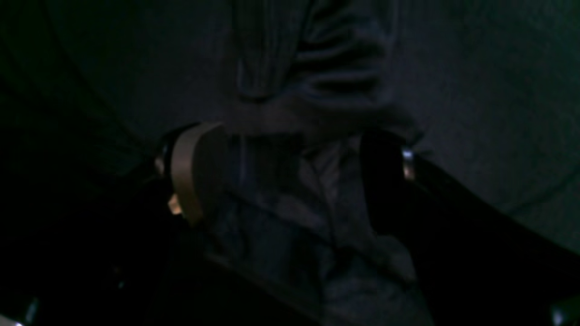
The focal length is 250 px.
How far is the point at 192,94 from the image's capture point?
17.0 centimetres

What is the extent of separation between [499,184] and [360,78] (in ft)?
0.377

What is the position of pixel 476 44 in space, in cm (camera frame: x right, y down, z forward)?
(11.0, -7.1, 14.7)

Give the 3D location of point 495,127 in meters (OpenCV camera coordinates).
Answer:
(0.128, -0.022, 0.155)

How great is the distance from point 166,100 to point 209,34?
54 millimetres

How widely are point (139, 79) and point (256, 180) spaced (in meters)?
0.107

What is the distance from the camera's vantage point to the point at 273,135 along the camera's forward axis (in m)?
0.167

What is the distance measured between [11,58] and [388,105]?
0.870ft

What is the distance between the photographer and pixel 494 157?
158 millimetres

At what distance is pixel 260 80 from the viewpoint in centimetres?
15.6

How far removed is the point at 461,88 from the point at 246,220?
167 millimetres

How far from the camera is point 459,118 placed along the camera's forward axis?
6.16 inches

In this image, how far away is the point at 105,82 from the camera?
173mm

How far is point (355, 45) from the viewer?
0.475 feet

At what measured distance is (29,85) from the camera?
0.584ft

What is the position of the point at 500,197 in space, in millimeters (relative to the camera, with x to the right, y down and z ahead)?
(138, 23, 163)

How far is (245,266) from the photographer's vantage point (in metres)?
0.186

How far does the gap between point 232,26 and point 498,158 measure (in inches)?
7.44
